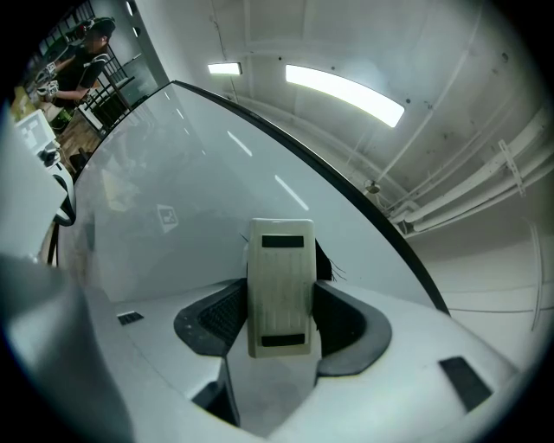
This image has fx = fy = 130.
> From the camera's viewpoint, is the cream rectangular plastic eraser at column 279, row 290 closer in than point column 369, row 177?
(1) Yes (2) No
1
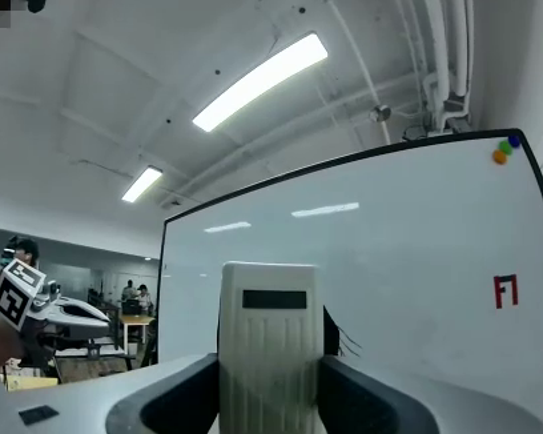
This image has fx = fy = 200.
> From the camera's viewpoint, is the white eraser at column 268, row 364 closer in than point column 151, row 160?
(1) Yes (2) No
1
